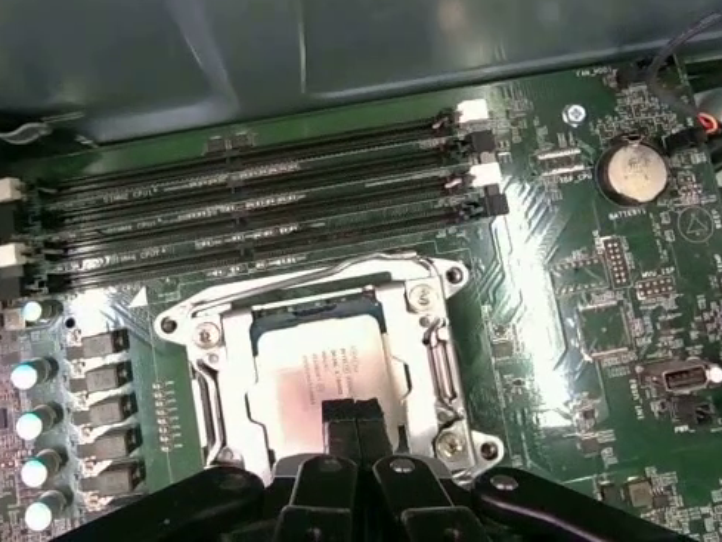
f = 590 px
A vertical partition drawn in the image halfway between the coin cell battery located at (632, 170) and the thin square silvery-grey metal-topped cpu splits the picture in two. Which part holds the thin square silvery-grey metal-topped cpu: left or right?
left

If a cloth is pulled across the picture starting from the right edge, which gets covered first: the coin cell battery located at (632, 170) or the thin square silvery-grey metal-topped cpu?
the coin cell battery

